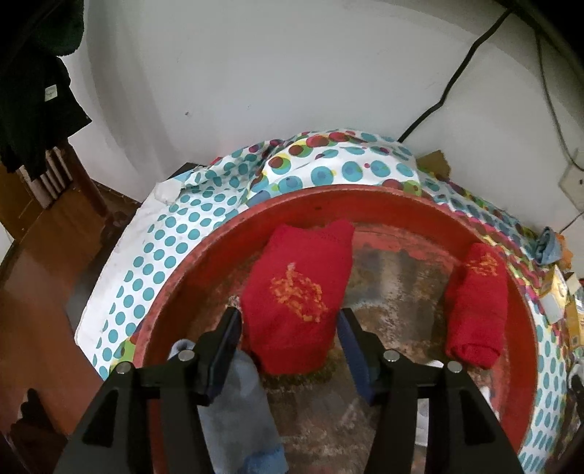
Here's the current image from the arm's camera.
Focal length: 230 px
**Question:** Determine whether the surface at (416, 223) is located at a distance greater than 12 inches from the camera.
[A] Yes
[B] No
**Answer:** B

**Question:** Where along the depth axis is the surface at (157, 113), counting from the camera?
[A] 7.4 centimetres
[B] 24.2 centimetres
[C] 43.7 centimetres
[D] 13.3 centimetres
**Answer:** C

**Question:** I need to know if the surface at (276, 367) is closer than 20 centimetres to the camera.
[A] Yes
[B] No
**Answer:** A

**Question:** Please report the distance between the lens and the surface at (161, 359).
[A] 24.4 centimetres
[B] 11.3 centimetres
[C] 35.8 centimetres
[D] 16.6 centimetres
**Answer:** B

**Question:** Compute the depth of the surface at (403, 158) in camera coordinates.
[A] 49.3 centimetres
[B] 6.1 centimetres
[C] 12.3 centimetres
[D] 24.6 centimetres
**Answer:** D

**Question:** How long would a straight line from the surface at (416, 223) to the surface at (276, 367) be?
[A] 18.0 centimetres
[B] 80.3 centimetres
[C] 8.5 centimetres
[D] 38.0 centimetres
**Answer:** A

